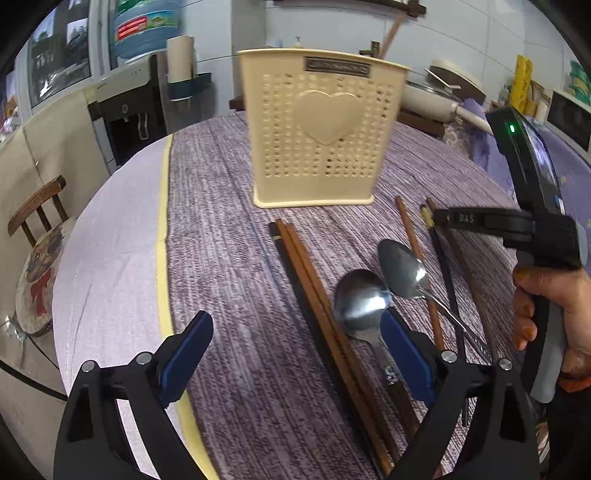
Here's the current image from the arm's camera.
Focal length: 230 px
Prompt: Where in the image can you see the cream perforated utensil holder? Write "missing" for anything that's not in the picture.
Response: (320, 133)

